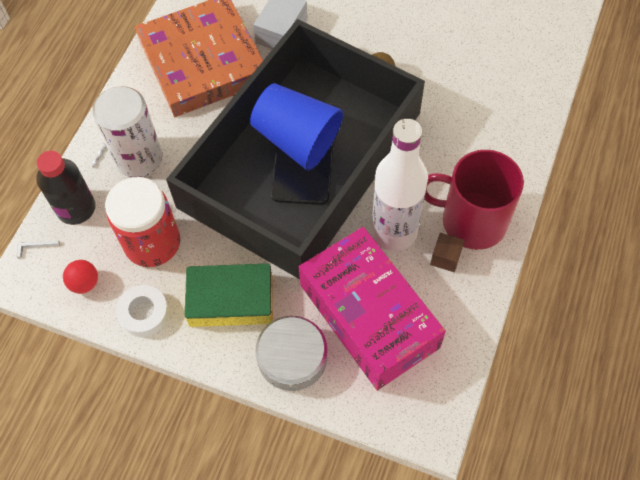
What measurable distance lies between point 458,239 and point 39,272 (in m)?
0.533

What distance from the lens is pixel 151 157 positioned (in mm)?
1122

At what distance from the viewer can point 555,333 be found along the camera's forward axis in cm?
203.5

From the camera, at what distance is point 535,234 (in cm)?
215.3

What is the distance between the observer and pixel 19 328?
6.776 ft

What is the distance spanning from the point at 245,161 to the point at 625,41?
1.657 meters

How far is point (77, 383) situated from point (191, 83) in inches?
41.99

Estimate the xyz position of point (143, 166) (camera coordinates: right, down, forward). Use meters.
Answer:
(-0.233, -0.097, 1.125)

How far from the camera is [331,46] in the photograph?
116.3cm

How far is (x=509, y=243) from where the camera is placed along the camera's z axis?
1095 millimetres

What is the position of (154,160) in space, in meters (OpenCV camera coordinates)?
(-0.220, -0.106, 1.133)

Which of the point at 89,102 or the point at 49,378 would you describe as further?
the point at 89,102

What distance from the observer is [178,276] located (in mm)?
1083

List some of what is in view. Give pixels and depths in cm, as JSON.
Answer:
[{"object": "mug", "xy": [483, 189], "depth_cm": 111.4}]

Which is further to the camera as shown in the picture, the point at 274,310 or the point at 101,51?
the point at 101,51

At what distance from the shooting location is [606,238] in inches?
84.41

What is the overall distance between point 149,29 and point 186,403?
1.017 metres

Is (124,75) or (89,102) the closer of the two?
(124,75)
